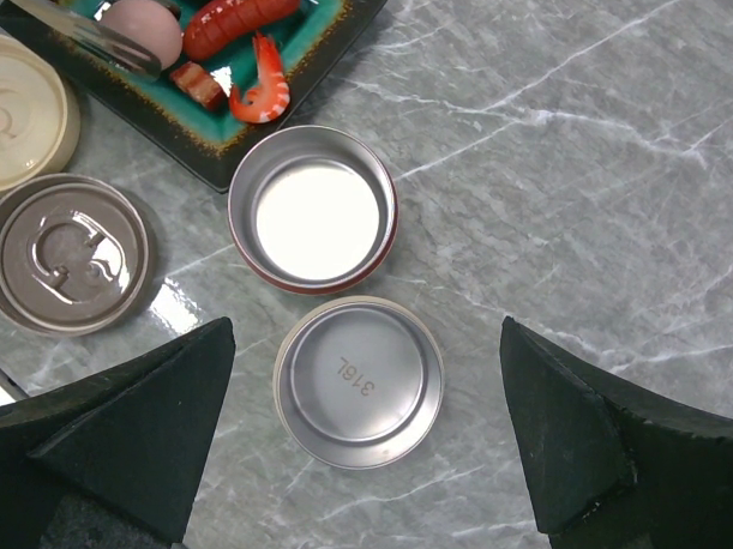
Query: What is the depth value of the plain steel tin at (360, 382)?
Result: It's about 14.0 inches away.
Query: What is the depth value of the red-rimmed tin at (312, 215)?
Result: It's about 14.2 inches away.
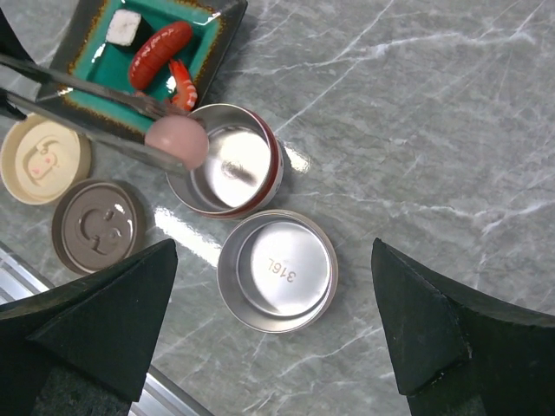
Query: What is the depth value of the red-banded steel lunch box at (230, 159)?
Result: It's about 15.0 inches away.
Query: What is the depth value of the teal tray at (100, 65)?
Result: It's about 16.5 inches away.
